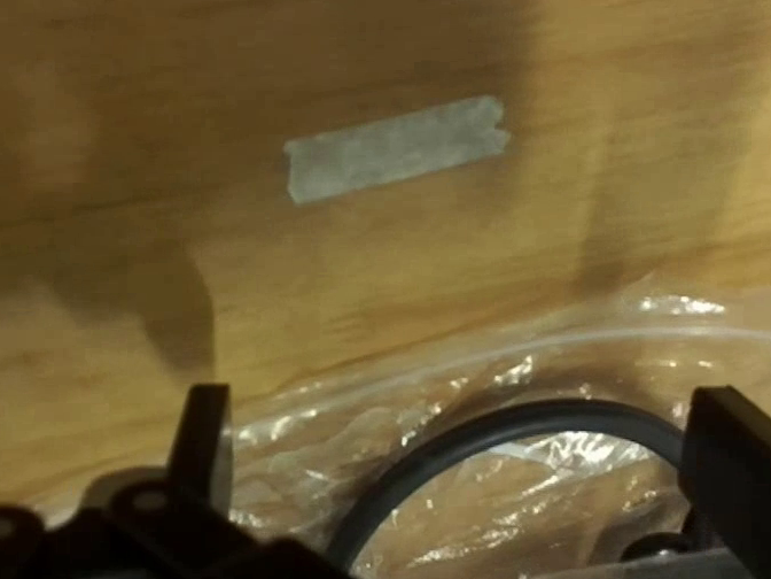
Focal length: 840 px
- How long is the pale tape strip from one end to the other, in cm? Roughly is fine. Spell it out.
- four centimetres
- Along the viewing direction, how far away is the pale tape strip, in cm? Roughly is fine. Spell it out.
- fifteen centimetres
